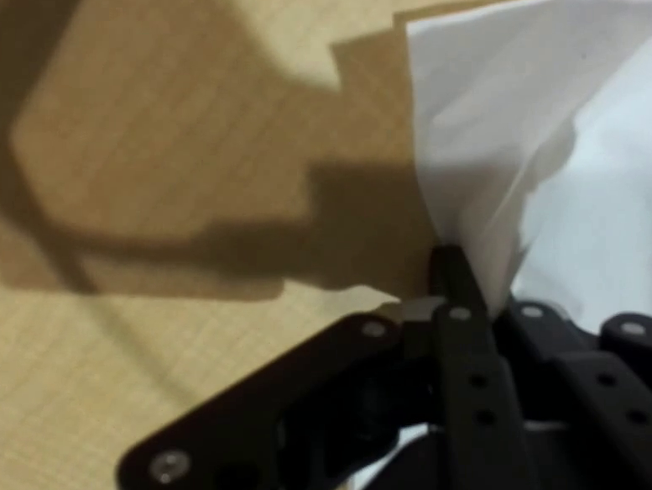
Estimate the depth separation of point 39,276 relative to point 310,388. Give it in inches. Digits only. 1.7
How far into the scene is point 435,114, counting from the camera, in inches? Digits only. 5.9
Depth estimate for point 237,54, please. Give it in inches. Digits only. 5.4
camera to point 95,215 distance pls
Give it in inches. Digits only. 5.6
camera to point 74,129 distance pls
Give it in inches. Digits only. 5.3
